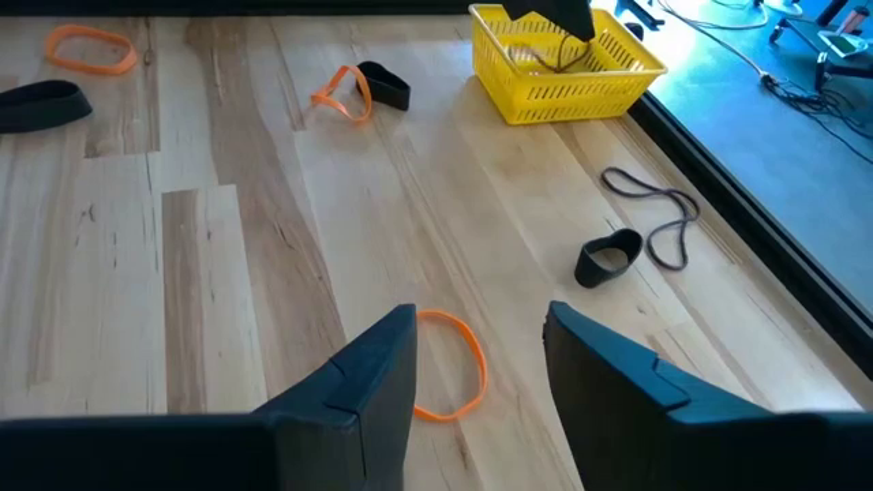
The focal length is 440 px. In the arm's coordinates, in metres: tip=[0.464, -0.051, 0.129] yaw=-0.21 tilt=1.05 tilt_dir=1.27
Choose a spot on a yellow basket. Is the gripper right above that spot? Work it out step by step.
Yellow basket: at (538, 96)
Where the gripper would land: (421, 461)
Gap right in the picture ≈ 0.081 m
Gap up in the picture ≈ 0.269 m
Picture right, in the arm's axes = (cos(yaw), sin(yaw)) = (cos(-0.21), sin(-0.21)) = (0.978, -0.208)
Picture up, in the arm's axes = (-sin(yaw), cos(yaw)) = (0.208, 0.978)
Move = gap right · picture right + gap up · picture up = 0.081 · (0.978, -0.208) + 0.269 · (0.208, 0.978) = (0.135, 0.246) m
Target = tip + move = (0.464, -0.051) + (0.135, 0.246) = (0.599, 0.195) m
Distance to move = √(0.135² + 0.246²) = 0.281 m
Lined up (within 0.02 m)? 0.281 ≥ 0.02, so no
